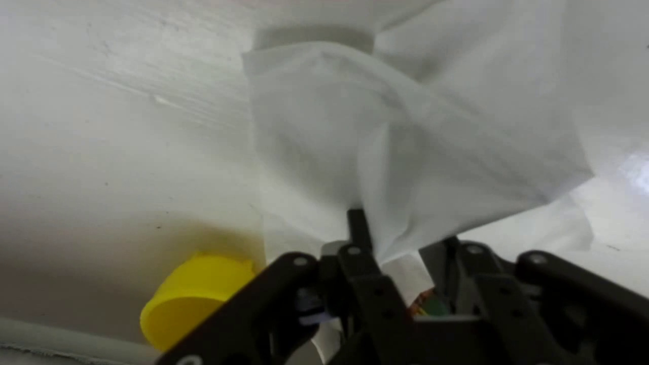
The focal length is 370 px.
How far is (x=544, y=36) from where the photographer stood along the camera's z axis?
0.12 meters

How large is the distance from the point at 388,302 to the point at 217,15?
103mm

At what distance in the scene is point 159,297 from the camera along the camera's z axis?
6.42 inches

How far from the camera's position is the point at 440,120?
0.14 metres

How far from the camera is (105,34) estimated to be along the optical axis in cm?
12.7

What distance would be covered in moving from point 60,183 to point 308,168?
110 mm

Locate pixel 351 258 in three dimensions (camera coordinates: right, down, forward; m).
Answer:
(0.008, 0.025, 0.124)

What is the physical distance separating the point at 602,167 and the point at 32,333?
320 millimetres

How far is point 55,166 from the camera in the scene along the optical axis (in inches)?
6.27

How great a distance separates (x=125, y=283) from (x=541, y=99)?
0.22 m

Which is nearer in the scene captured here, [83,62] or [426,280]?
[83,62]

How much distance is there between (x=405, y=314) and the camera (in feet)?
0.29

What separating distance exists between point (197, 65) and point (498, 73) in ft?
0.35

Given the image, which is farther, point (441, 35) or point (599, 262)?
point (599, 262)

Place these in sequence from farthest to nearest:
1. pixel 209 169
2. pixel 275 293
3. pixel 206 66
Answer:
pixel 209 169
pixel 206 66
pixel 275 293

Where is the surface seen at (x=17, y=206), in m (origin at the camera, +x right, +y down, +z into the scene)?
(-0.144, 0.010, 0.173)

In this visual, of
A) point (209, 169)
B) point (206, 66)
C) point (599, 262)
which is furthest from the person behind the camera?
point (599, 262)

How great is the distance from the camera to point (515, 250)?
183 mm

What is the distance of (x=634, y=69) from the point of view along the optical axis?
5.08 inches

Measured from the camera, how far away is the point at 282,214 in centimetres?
17.3

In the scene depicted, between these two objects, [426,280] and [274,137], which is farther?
[426,280]

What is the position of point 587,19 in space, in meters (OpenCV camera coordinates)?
(0.084, -0.053, 0.120)

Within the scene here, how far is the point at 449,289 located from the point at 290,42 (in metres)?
0.10
